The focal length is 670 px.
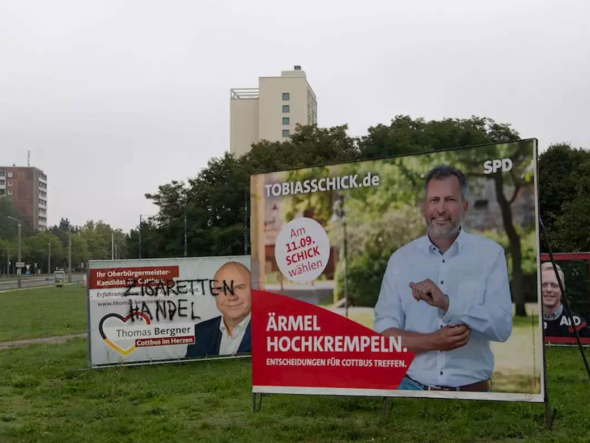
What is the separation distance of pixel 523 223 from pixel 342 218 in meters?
2.14

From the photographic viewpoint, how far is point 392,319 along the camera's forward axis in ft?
25.6

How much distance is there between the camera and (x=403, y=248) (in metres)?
7.80

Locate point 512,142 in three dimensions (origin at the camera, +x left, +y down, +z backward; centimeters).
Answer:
(-231, -84, -725)

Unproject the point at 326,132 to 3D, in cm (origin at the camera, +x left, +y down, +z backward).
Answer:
(-228, -641, -4893)

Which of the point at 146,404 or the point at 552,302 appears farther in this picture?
the point at 552,302

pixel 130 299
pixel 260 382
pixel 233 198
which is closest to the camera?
pixel 260 382

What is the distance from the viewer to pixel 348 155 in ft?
152

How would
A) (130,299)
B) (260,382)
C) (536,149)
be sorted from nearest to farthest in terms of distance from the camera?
(536,149)
(260,382)
(130,299)

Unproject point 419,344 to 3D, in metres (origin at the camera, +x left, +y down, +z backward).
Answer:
(-1.39, 1.37, -7.58)

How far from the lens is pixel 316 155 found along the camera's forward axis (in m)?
46.5

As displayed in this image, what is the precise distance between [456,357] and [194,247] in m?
42.5

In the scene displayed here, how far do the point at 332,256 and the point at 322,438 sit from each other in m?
2.16

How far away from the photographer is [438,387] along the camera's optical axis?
7461 mm

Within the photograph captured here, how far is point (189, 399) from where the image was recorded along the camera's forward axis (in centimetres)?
973

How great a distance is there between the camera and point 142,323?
514 inches

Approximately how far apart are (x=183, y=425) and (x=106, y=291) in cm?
546

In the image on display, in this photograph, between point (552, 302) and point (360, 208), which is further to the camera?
point (552, 302)

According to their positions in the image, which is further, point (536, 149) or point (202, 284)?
point (202, 284)

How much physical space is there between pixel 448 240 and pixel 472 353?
1.24 metres

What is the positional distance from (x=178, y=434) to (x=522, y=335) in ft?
13.0

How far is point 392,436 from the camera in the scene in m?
7.30

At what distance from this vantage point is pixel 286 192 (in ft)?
28.4
